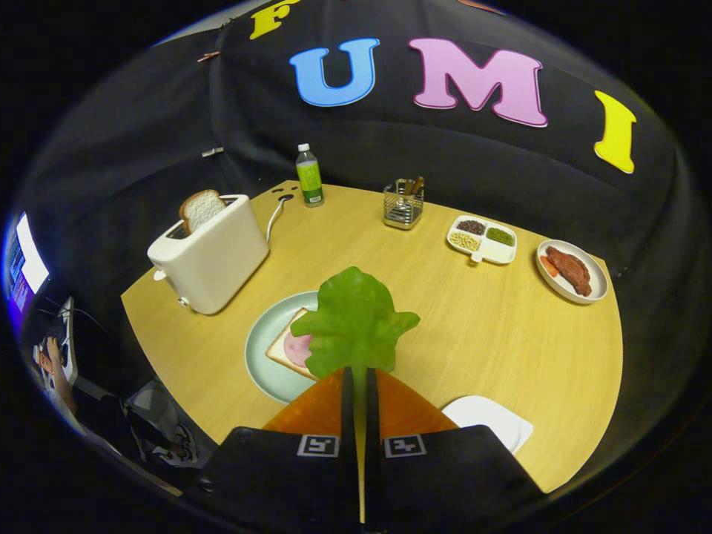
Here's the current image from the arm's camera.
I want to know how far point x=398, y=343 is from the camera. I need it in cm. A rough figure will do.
Point x=398, y=343 sits about 34 centimetres away.
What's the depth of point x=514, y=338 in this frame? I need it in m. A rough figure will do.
Around 0.30 metres.
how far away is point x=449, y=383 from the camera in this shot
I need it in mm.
Depth: 272 millimetres.
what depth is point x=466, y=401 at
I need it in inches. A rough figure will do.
Somewhere near 9 inches.
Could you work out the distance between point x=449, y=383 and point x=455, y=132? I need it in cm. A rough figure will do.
I get 65 centimetres.
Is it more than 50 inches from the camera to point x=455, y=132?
no
